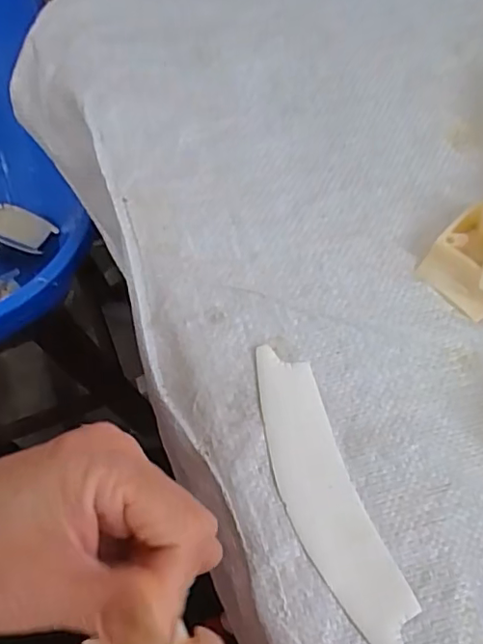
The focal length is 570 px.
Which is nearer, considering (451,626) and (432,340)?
(451,626)

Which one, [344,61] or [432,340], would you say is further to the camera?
[344,61]

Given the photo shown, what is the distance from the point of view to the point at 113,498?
16.4 cm

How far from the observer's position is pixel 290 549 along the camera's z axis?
0.247 metres

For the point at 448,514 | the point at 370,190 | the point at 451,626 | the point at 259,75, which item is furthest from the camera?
the point at 259,75

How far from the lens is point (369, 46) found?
395mm

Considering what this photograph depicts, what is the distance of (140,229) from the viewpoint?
1.094 ft

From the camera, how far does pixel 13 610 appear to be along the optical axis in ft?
0.502

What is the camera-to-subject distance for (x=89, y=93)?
37.4cm

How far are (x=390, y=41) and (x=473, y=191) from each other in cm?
12.4

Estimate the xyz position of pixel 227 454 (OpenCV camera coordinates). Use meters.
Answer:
(-0.007, 0.065, 0.271)

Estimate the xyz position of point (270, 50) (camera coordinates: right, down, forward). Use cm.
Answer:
(2.0, -17.0, 39.3)

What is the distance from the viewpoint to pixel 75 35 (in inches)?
15.91

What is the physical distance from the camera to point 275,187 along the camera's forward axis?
0.346m

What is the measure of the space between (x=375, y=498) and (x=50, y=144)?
1.004ft

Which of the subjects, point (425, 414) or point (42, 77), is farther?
point (42, 77)

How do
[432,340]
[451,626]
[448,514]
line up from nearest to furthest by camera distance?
1. [451,626]
2. [448,514]
3. [432,340]

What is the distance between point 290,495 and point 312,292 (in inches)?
4.35

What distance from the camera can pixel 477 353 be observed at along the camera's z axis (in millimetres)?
290

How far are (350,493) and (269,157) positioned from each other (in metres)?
0.206

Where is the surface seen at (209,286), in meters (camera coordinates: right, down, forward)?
(-0.016, -0.017, 0.312)

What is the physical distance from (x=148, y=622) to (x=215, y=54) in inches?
13.65

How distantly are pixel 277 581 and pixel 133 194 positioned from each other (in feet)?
0.744
